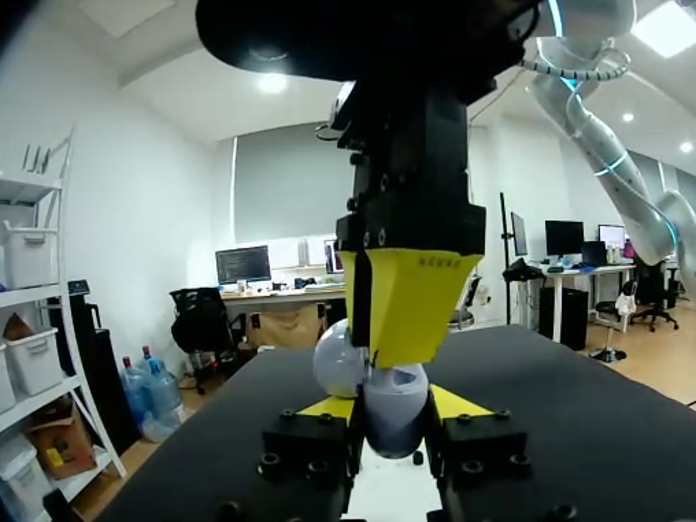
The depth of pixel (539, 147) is 266.8 cm.
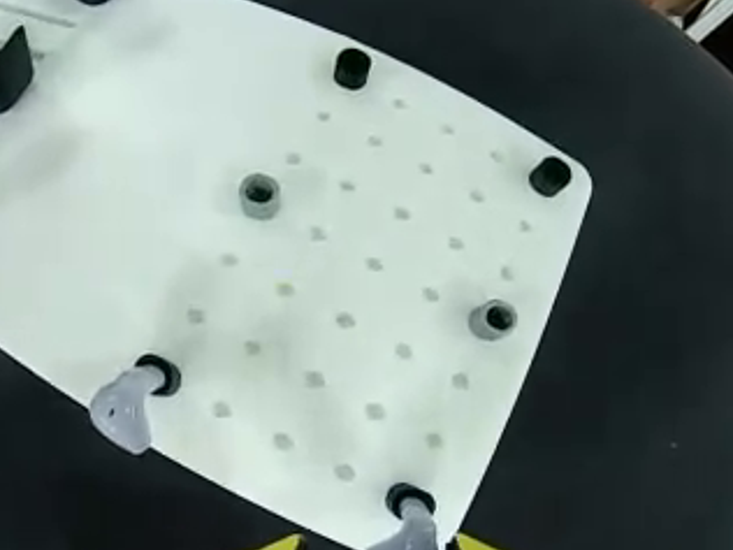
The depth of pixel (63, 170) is 14.4 cm.
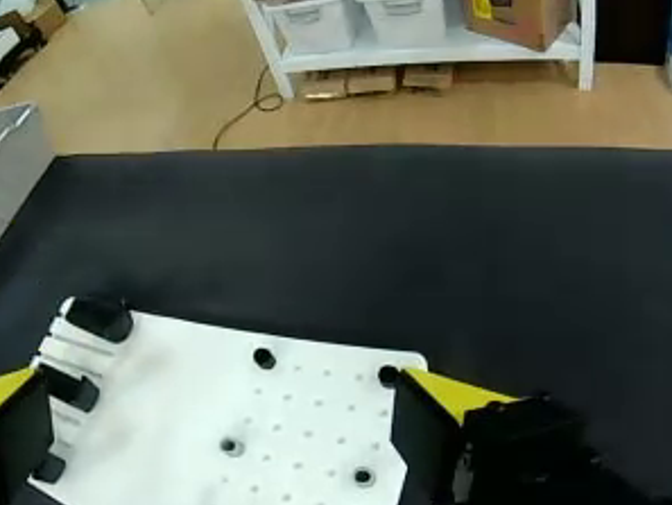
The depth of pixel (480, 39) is 148.0 cm.
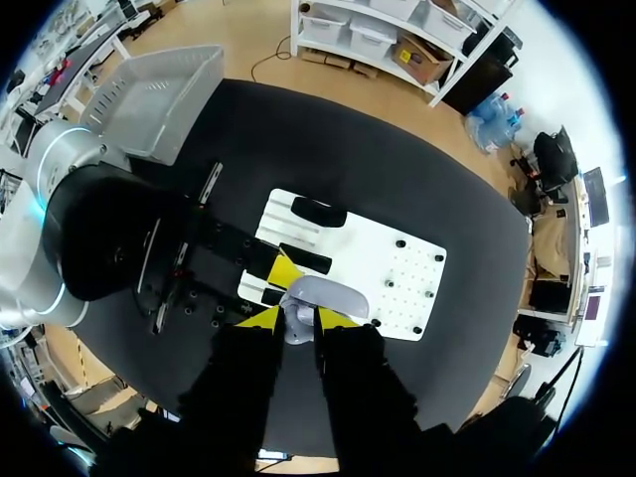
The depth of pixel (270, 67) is 116.5 cm.
